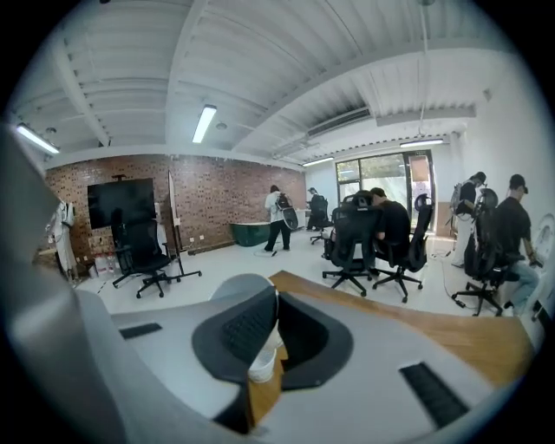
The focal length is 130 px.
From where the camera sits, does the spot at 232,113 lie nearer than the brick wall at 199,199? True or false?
True.
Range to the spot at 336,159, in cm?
Approximately 461.4 centimeters.
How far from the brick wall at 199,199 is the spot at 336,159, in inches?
Approximately 195.7 inches.
